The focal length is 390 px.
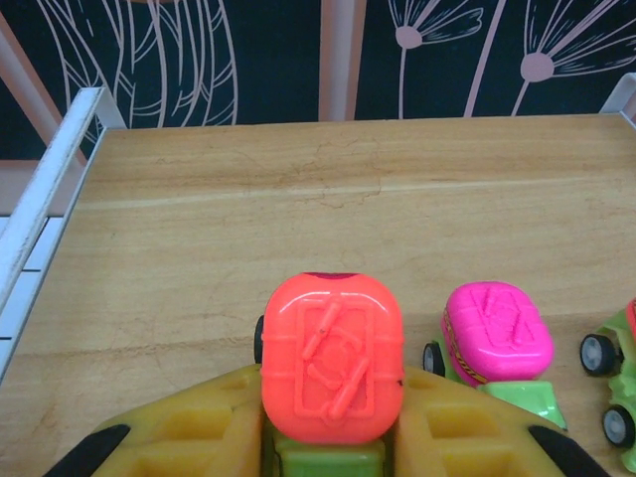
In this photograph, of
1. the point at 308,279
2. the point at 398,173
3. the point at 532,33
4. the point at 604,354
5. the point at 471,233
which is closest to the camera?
the point at 308,279

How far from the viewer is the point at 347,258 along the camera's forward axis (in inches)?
6.29

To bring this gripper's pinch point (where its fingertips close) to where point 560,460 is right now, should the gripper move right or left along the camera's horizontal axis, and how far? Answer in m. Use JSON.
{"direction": "right", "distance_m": 0.033}

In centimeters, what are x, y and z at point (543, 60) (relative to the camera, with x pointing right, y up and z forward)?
(24.3, 19.4, 41.7)

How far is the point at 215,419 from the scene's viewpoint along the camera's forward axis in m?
0.071

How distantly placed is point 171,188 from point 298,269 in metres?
0.075

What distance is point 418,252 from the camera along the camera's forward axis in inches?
6.38

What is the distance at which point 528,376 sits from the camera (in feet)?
0.328

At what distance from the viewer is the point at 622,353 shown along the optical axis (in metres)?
0.122

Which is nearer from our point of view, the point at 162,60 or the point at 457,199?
the point at 457,199

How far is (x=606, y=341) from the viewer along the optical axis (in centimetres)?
12.6

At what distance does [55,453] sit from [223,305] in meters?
0.065

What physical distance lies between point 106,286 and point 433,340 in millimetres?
122

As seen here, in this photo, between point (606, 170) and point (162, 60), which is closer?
point (606, 170)

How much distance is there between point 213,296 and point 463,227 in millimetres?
109

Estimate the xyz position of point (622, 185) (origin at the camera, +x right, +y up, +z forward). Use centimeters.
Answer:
(14.8, 2.7, 18.8)

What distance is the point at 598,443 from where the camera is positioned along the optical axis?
0.119 meters

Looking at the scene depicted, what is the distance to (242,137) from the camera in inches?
8.10

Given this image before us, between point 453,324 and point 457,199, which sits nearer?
point 453,324

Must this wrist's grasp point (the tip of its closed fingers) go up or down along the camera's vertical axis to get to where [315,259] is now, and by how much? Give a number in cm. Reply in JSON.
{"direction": "up", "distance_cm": 2.6}

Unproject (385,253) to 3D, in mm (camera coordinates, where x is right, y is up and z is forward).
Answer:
(28, -5, 161)

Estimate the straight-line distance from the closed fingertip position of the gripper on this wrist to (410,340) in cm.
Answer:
5.5

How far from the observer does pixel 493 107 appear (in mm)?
462

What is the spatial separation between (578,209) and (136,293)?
0.194m

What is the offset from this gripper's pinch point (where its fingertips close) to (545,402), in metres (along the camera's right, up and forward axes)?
(0.055, -0.006, 0.003)

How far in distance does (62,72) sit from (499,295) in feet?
1.620

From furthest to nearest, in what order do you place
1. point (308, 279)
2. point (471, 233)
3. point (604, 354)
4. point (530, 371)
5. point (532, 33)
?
point (532, 33) → point (471, 233) → point (604, 354) → point (530, 371) → point (308, 279)
